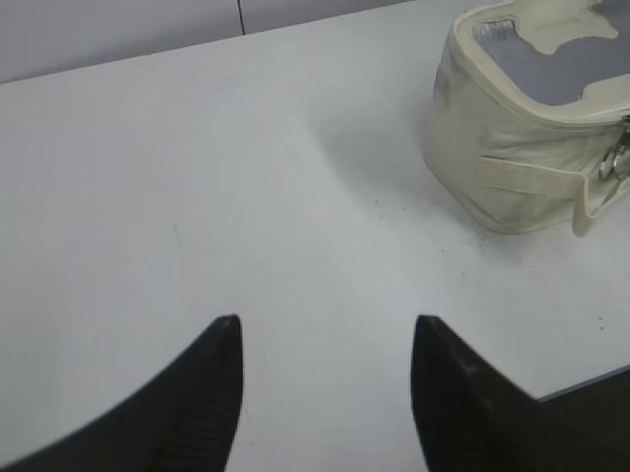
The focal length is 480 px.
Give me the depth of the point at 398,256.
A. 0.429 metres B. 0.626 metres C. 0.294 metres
A.

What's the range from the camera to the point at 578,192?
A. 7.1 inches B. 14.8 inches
B.

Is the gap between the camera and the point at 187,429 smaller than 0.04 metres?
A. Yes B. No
B.

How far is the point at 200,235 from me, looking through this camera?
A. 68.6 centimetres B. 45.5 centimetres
B.

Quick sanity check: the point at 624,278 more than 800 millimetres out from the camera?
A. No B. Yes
A.

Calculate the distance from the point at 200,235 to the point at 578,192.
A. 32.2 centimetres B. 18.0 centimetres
A.

